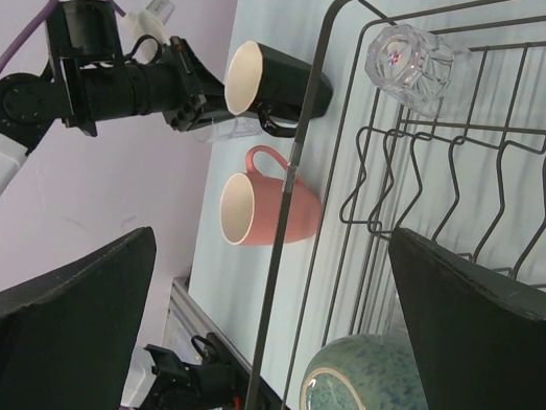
- Project the fingertip-to-pink cup at [253, 225] vector onto the approach axis: how long is it?
[A] 7.1cm [B] 4.7cm [C] 10.6cm [D] 16.1cm
- D
- I want to know how far the rack at [498, 176] is from the camera.
[A] 31.4cm [B] 17.1cm [C] 9.3cm
- A
- Which way is the rack at [498, 176], left or right of the gripper jaws?
[A] left [B] right
- B
